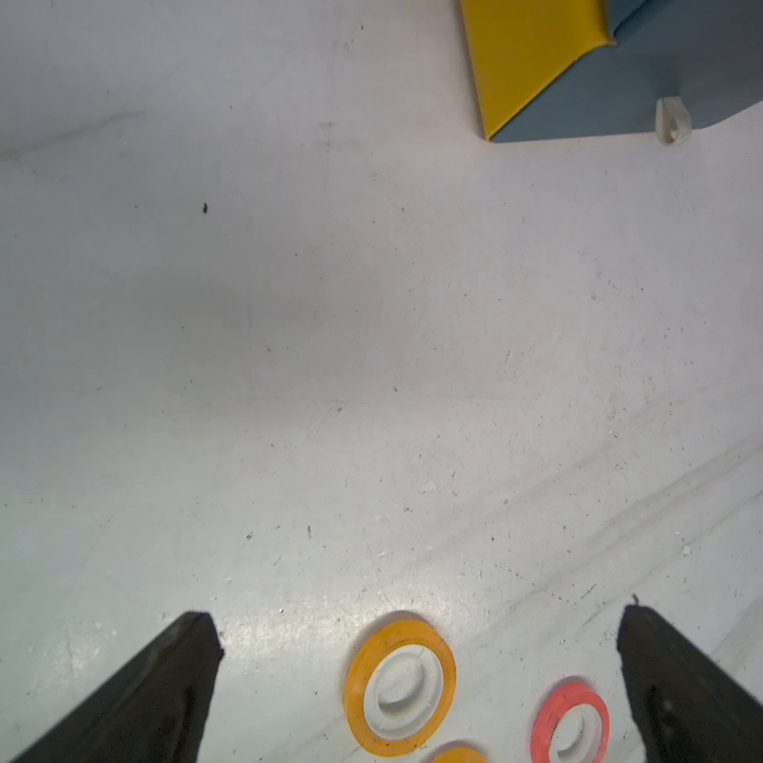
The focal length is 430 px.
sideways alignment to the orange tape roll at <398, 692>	1 mm left
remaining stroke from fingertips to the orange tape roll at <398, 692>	58 mm
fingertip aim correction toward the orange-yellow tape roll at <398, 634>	1 mm left, 102 mm down
